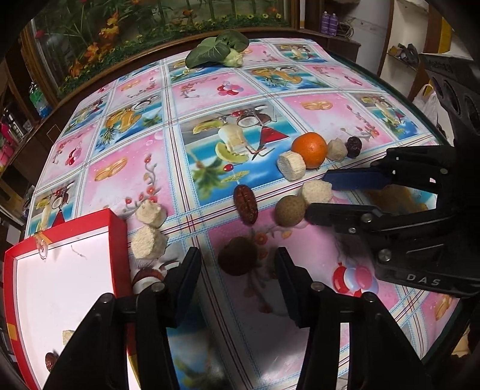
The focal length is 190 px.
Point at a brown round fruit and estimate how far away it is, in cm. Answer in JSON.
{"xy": [237, 259], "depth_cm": 12.4}
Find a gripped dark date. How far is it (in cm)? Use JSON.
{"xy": [244, 198], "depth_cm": 13.5}
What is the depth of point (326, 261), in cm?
11.9
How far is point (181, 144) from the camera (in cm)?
19.2
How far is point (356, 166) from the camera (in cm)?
16.1
